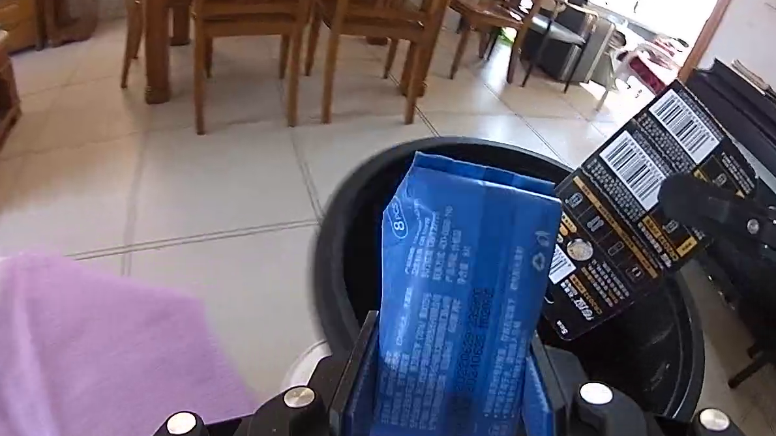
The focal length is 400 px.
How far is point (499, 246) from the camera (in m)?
0.09
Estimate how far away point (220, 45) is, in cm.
185.9
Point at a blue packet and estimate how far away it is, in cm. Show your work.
Location: (465, 232)
Endpoints: (382, 292), (536, 322)
Span in pixels = √((536 − 382)² + (322 − 292)²) = 157 px
Physical span ≈ 3.7 cm
Distance from the camera = focal length × physical span / span in pixels = 400 × 3.7 / 157 = 9.4 cm
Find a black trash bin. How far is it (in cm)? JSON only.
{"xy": [647, 350], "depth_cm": 26.8}
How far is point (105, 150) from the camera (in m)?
1.08
